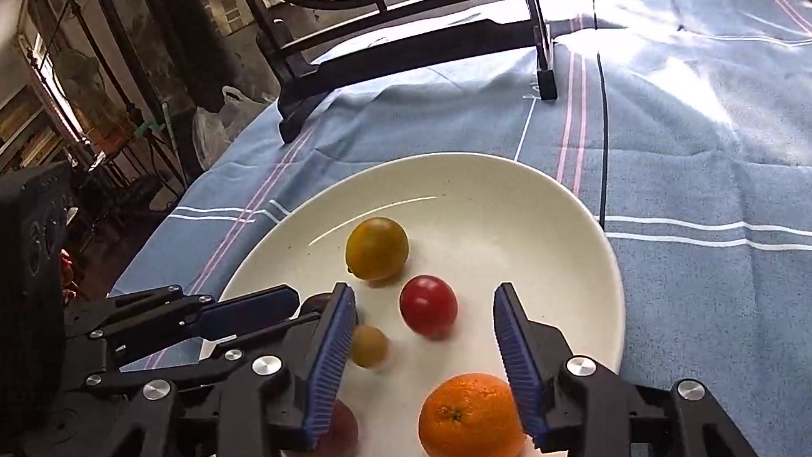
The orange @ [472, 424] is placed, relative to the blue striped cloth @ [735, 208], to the left in this shot.
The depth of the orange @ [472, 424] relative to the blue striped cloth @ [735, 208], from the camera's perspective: closer.
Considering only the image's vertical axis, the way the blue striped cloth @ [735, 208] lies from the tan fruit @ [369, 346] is up.
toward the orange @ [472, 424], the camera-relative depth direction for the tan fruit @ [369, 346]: closer
